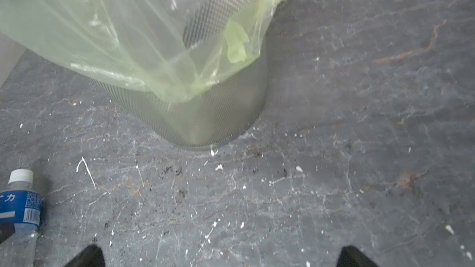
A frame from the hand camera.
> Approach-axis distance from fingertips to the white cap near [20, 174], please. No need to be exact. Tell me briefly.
Looks like 251 millimetres.
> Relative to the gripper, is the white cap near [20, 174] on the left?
yes
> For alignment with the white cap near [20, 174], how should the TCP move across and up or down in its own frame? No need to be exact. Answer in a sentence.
Move 324 millimetres left and 164 millimetres down.
